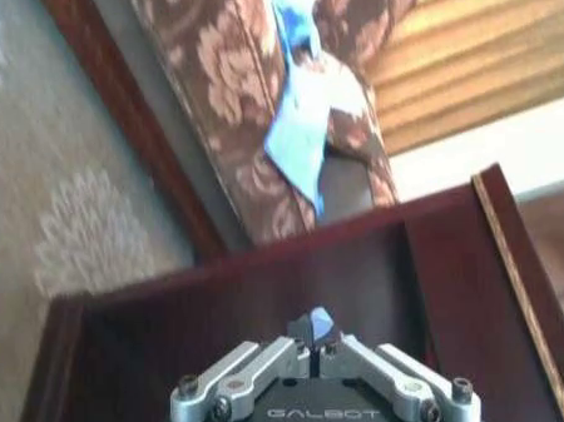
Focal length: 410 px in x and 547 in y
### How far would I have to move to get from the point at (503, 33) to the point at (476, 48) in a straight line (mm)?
about 183 mm

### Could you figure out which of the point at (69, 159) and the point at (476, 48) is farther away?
the point at (476, 48)

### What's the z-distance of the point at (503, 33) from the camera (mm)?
about 2802 mm

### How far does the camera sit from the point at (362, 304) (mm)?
about 643 mm

